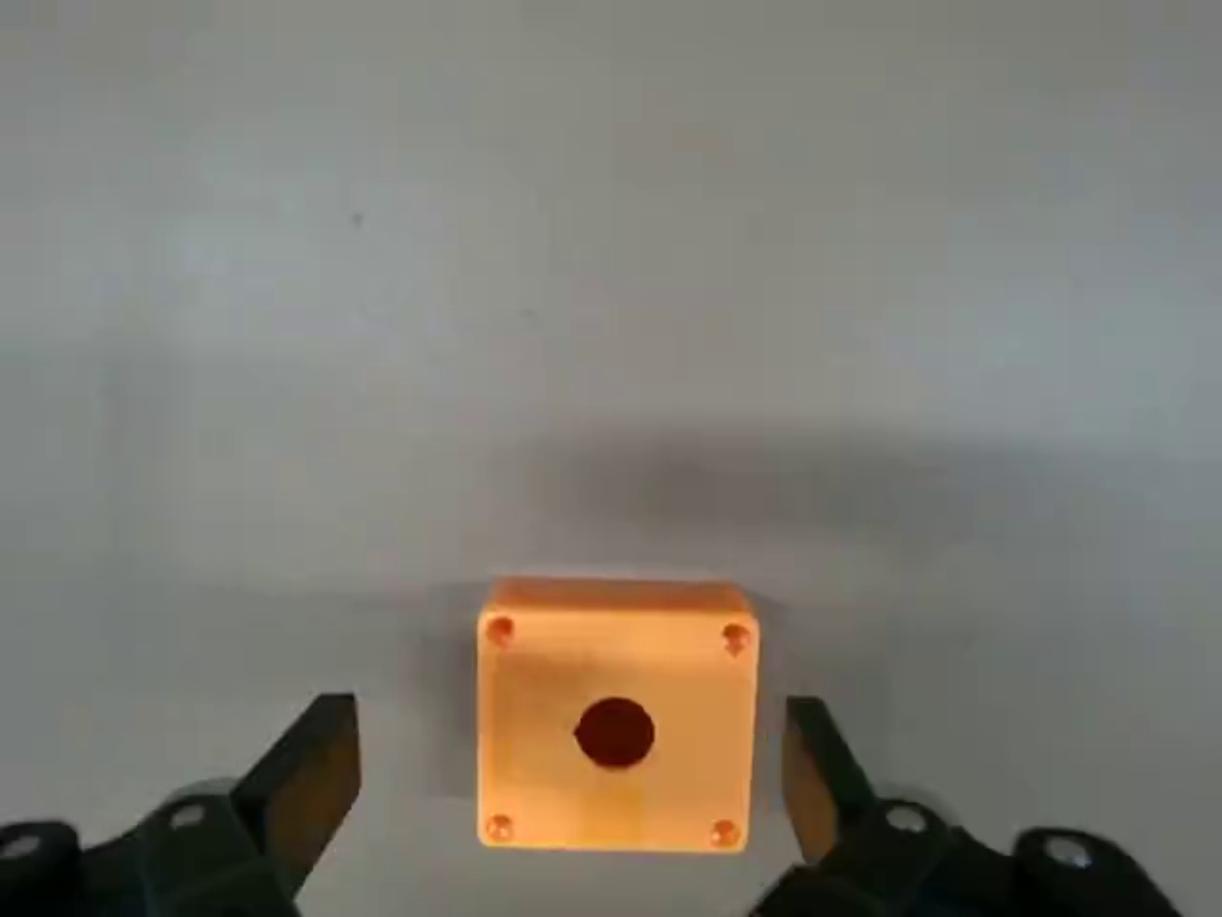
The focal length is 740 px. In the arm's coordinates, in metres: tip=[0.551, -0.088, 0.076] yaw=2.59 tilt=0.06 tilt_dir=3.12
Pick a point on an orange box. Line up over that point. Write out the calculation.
Orange box: pixel (617, 682)
Going straight down, the gripper lands at: (578, 637)
Gap right in the picture ≈ 0.011 m
Gap up in the picture ≈ -0.012 m
Picture right, in the arm's axes = (cos(yaw), sin(yaw)) = (cos(2.59), sin(2.59)) = (-0.852, 0.524)
Picture up, in the arm's axes = (-sin(yaw), cos(yaw)) = (-0.524, -0.852)
Move = gap right * picture right + gap up * picture up = 0.011 * (-0.852, 0.524) + (-0.012) * (-0.524, -0.852) = (-0.003, 0.016) m
New position = tip + move = (0.551, -0.088) + (-0.003, 0.016) = (0.548, -0.072) m
Length of the move = sqrt((-0.003)^2 + 0.016^2) = 0.016 m
Lined up before moving (within 0.02 m)? 0.016 < 0.02, so yes
